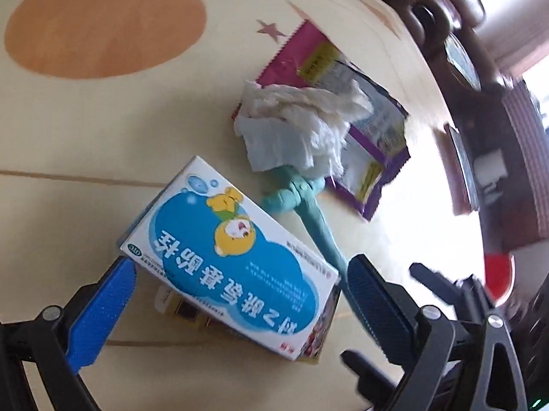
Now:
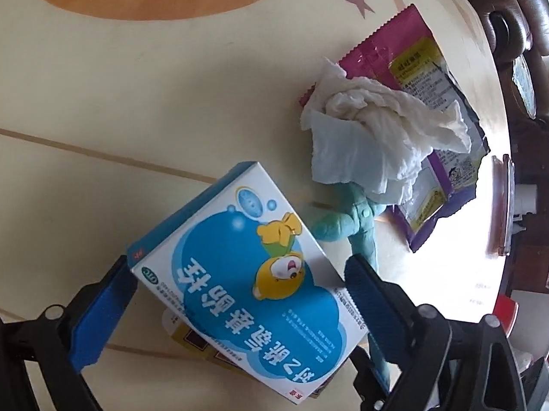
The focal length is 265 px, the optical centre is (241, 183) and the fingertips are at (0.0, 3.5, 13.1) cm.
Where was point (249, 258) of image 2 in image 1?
[206, 224]
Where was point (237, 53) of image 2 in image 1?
[179, 91]
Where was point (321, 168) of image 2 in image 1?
[257, 160]
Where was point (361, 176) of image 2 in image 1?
[290, 158]
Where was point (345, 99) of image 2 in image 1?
[261, 103]
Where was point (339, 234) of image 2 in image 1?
[282, 204]
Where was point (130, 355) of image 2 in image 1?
[134, 349]
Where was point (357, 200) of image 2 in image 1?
[293, 178]
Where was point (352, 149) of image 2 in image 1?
[276, 138]
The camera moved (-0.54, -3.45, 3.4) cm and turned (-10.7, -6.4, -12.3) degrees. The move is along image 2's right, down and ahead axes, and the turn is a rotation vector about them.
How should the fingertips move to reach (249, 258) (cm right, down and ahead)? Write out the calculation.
Match in image 1: (206, 224)
Lens distortion: small
Without the rotation = (206, 224) rotated by (10.7, 6.4, 12.3) degrees = (233, 169)
Disparity in y = 169 - 258 = -89 px
Pixels from centre = 169 - 183 = -14 px
Depth = (focal length · move down - pixels from centre · move ahead) / disparity = (265 · (-3.45) - (-14) · 3.4) / (-89) = (-914.25 - (-47.6)) / (-89) = -866.65 / (-89) = 9.7 cm
Right of the camera = (x - centre x) · depth / focal length = (249 - 241) · 9.7 / 265 = 0.3 cm
Down from the camera = (y - centre y) · depth / focal length = (258 - 183) · 9.7 / 265 = 2.7 cm
Offset = (right, down, depth) - fingertips = (0.3, 2.7, 9.7) - (0.0, 3.5, 13.1) = (0.3, -0.8, -3.4) cm
Between the fingers? maybe
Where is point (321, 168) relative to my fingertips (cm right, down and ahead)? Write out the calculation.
Match in image 1: (257, 160)
Lens distortion: small
Without the rotation = (257, 160) rotated by (10.7, 6.4, 12.3) degrees = (298, 116)
Disparity in y = 116 - 168 = -52 px
Pixels from centre = 116 - 183 = -67 px
Depth = (focal length · move down - pixels from centre · move ahead) / disparity = (265 · (-3.45) - (-67) · 3.4) / (-52) = (-914.25 - (-227.8)) / (-52) = -686.45 / (-52) = 13.2 cm
Right of the camera ≈ 4.2 cm
Down from the camera ≈ -0.8 cm
Offset = (right, down, depth) - fingertips = (4.2, -0.8, 13.2) - (0.0, 3.5, 13.1) = (4.2, -4.3, 0.1) cm
Between the fingers? no
